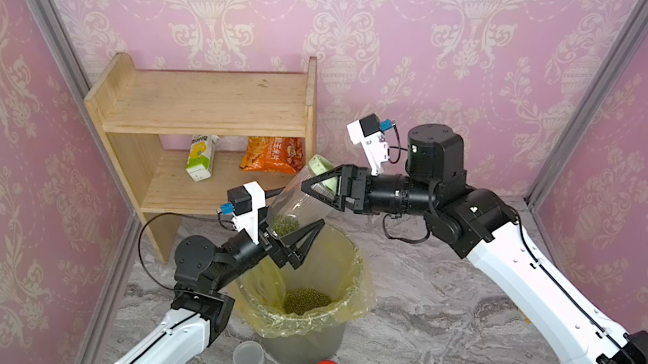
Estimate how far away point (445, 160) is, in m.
0.511
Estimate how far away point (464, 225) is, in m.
0.505
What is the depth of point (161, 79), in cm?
85.9
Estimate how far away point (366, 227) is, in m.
1.167
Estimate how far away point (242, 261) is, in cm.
65.0
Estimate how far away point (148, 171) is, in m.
0.959
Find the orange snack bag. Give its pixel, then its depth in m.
(260, 154), 0.972 m
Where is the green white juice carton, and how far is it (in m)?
(202, 148), 0.971 m
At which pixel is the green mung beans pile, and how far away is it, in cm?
(296, 301), 97.2 cm
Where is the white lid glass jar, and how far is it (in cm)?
(249, 357), 74.2 cm
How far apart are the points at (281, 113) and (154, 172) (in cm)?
39.1
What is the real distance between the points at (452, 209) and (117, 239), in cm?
98.7
